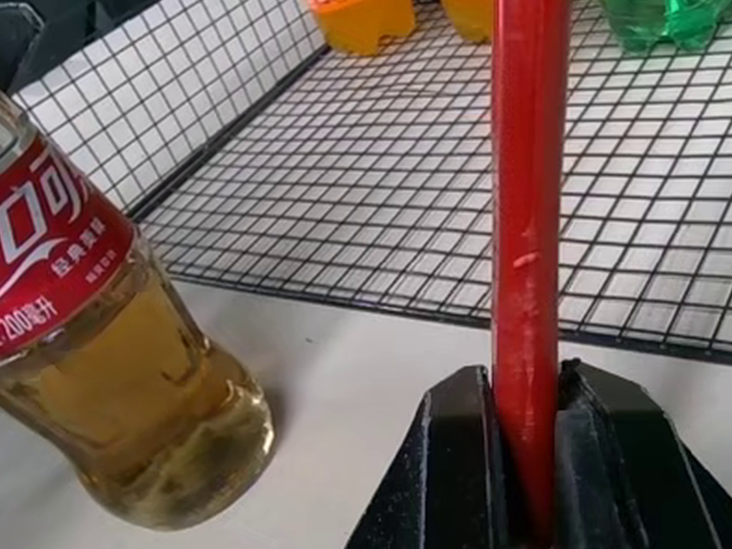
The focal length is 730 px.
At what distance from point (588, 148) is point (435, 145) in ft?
0.245

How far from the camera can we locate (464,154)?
310mm

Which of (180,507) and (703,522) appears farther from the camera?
(180,507)

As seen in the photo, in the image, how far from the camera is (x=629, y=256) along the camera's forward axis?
220mm

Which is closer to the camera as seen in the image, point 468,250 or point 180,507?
point 180,507

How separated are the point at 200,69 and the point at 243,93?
1.35 inches

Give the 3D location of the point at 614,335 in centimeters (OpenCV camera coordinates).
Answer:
(6.9, 1.7, 19.7)

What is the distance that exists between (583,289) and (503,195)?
0.149 m

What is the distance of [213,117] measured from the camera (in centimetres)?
46.2

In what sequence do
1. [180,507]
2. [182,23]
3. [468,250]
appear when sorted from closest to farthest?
[180,507]
[468,250]
[182,23]

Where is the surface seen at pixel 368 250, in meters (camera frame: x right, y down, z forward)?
(0.002, -0.009, 0.282)

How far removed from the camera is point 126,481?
0.207m

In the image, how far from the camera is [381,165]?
0.333m

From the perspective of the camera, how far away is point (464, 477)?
6.9 cm

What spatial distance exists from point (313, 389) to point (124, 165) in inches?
9.94

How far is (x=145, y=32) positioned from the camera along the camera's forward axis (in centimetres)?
47.3

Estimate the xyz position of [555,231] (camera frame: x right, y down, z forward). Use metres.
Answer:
(0.020, -0.005, 0.076)

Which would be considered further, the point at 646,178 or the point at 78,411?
the point at 646,178

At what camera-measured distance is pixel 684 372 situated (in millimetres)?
177

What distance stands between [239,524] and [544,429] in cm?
15.3

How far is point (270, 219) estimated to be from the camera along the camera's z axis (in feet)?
1.111

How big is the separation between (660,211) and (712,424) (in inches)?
3.51

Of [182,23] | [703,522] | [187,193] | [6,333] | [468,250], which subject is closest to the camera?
[703,522]
